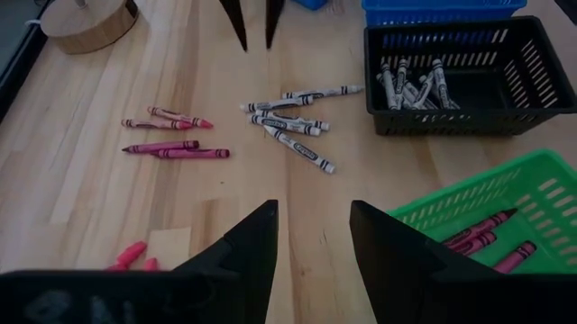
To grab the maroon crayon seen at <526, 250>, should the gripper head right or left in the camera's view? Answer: right
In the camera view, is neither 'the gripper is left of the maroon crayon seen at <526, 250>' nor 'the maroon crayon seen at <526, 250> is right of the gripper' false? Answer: yes
